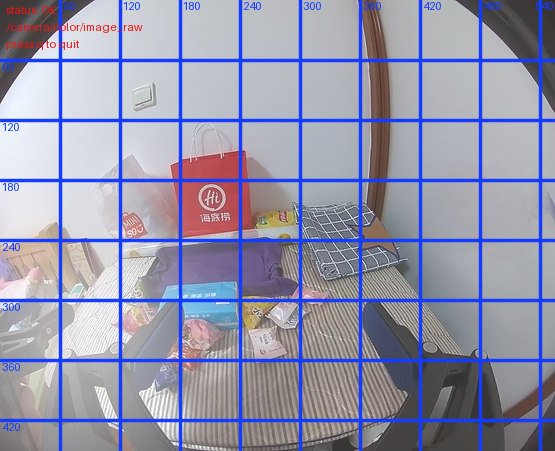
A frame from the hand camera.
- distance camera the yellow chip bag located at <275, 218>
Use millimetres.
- 726 mm
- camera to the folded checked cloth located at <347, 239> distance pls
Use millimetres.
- 600 mm
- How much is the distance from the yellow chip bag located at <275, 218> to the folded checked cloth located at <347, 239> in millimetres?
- 254 mm
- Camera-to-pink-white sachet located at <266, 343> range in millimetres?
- 331 mm
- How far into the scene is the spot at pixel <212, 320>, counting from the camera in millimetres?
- 361 mm
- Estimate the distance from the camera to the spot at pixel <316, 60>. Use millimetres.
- 509 mm
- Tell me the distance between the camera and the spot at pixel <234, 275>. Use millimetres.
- 528 mm
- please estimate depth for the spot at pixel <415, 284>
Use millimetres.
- 569 mm
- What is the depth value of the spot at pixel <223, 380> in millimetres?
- 286 mm
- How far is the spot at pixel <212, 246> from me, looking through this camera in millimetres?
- 617 mm
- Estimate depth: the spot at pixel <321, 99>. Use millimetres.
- 585 mm
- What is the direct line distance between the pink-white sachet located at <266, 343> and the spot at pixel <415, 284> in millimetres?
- 527 mm
